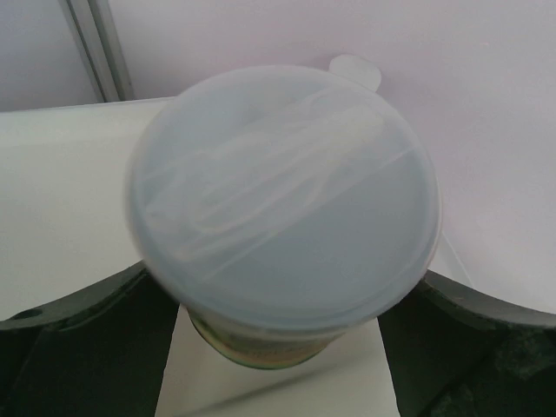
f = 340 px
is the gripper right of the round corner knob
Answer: Nope.
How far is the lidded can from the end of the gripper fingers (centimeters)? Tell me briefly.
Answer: 8 cm from the fingertips.
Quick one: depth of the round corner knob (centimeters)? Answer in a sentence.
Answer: I'd estimate 22 cm.
